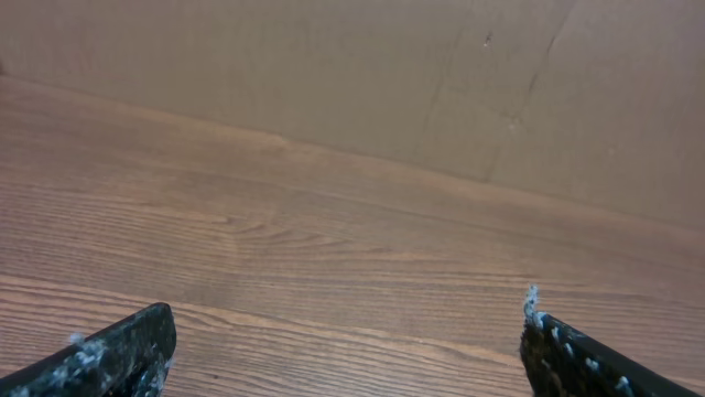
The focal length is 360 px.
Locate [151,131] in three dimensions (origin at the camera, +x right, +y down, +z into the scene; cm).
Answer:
(-29.2, -9.7, 51.3)

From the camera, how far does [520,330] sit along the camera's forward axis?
351 mm

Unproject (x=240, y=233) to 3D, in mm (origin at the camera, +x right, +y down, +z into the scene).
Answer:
(-118, 36, 375)

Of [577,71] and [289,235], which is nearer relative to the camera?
[289,235]

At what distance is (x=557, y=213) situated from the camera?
61.0 centimetres

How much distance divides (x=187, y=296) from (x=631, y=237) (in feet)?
2.236

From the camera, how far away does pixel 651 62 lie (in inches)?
22.13

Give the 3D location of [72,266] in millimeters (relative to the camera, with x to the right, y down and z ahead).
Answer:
(-231, 55, 290)

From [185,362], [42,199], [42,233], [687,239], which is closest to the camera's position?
[185,362]

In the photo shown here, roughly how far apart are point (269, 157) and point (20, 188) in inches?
11.00

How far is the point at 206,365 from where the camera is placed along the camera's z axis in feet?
0.815

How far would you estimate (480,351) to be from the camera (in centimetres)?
31.8

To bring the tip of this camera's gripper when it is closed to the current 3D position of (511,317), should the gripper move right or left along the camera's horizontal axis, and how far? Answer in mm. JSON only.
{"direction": "right", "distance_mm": 163}

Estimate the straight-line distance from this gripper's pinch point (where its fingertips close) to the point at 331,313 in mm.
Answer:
229

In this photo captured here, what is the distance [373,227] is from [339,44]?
294 millimetres

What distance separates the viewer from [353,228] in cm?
43.0

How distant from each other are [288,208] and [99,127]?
0.982ft

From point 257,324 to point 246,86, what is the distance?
41.5 centimetres

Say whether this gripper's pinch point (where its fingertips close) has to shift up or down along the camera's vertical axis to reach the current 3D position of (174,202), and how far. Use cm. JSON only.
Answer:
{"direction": "up", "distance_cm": 3.0}

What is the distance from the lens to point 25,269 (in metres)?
0.278

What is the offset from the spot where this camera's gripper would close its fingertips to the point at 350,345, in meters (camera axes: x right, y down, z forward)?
(-0.001, 0.086, 0.196)

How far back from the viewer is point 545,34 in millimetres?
542

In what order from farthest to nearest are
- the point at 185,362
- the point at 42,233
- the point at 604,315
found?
the point at 604,315
the point at 42,233
the point at 185,362

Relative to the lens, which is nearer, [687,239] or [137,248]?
[137,248]

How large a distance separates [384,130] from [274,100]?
0.191m

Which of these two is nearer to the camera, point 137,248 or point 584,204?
point 137,248

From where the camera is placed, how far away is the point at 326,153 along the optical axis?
59.2 centimetres
